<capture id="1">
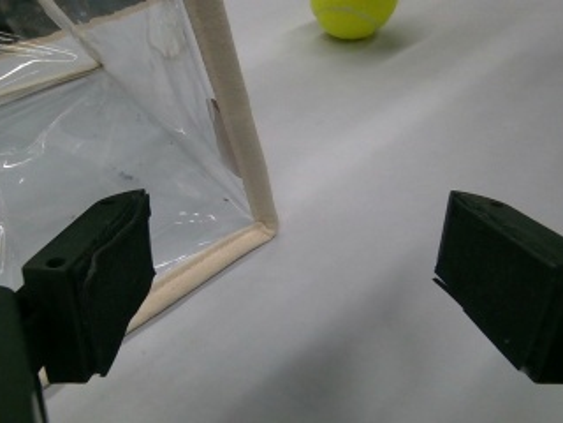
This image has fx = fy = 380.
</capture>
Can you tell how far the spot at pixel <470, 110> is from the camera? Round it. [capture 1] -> Approximately 9 in
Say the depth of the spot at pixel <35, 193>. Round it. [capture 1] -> Approximately 8 in
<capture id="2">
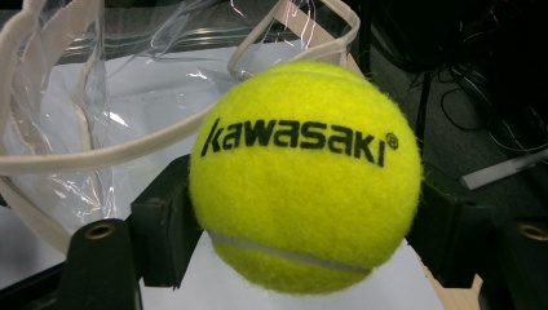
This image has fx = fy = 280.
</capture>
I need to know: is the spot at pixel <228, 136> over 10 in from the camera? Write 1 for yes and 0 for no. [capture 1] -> 0
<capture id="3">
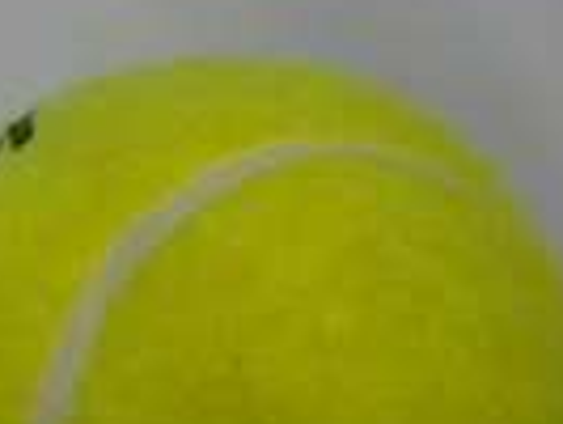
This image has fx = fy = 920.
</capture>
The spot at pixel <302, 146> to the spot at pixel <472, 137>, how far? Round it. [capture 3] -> Approximately 4 in
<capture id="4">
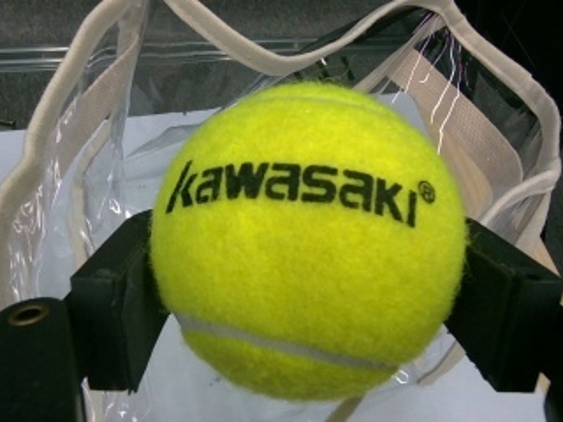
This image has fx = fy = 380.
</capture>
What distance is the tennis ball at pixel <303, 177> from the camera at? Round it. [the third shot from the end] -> Approximately 2 in
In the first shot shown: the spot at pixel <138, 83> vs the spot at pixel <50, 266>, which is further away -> The spot at pixel <138, 83>
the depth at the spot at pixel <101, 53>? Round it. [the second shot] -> Approximately 11 in
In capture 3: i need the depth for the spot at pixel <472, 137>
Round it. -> Approximately 7 in
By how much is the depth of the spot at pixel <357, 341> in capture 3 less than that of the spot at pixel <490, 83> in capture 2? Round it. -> 62 in
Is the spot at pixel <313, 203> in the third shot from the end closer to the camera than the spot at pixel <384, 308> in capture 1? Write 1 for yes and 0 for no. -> 1
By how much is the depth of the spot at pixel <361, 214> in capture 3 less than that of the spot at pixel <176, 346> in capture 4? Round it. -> 8 in
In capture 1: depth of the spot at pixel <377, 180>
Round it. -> Approximately 8 in
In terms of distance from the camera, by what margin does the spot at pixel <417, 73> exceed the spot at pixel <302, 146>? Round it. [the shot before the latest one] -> Approximately 4 in
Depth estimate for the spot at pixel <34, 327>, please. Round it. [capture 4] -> Approximately 2 in
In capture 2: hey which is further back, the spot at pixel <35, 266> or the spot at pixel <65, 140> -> The spot at pixel <65, 140>
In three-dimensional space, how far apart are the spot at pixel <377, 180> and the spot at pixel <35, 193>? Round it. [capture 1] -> Approximately 7 in
